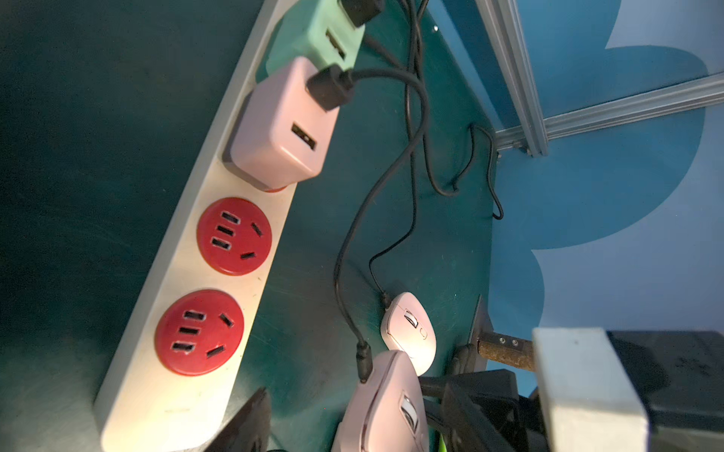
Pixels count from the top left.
Q: i need the depth for the spot at (x=316, y=56)
I need it in inches.
A: The spot at (x=316, y=56) sits 4.0 inches from the camera.
Q: Any idea how far the spot at (x=469, y=378) is from the spot at (x=189, y=53) in inches?
A: From the spot at (x=469, y=378) to the spot at (x=189, y=53) it is 9.3 inches.
Q: What's the depth of the spot at (x=189, y=53) in this frame in inches?
A: The camera sees the spot at (x=189, y=53) at a depth of 5.2 inches.
